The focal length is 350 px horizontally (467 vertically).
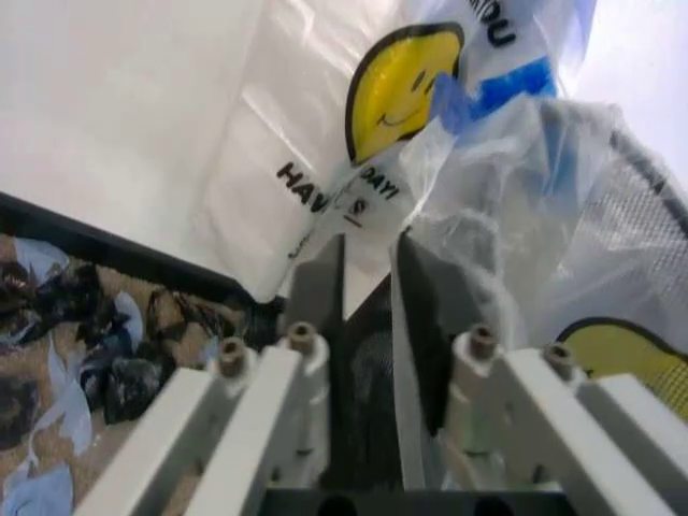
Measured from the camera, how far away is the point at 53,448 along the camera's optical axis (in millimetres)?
354

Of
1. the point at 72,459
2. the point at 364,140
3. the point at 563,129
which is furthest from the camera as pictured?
the point at 72,459

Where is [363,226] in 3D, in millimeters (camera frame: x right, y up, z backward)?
(25, 33, -432)

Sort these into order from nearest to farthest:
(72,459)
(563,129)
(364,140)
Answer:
1. (563,129)
2. (364,140)
3. (72,459)

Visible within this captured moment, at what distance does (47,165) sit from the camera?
35.2 cm

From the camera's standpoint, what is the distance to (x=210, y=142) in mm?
357

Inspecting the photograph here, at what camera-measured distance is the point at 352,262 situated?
1.556 feet

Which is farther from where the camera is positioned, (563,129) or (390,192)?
(390,192)

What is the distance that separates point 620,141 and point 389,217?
24.4 centimetres

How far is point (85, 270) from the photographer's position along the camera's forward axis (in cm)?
43.1

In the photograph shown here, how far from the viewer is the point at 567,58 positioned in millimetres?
309

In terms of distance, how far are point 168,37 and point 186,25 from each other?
1.8cm

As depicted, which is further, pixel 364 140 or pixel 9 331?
pixel 9 331

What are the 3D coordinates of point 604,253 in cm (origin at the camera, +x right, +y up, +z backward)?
(18.8, 0.5, -25.0)

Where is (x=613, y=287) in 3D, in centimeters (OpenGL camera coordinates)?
(19.8, -1.4, -25.6)

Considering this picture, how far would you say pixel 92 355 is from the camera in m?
0.399

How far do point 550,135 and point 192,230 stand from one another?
394 millimetres

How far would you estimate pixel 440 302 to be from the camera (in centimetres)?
10.1

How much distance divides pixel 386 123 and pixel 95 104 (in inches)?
10.63

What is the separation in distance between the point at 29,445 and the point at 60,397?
4.0 centimetres

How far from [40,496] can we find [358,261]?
1.269 feet

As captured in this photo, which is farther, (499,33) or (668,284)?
(499,33)

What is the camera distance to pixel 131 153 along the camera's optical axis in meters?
0.355
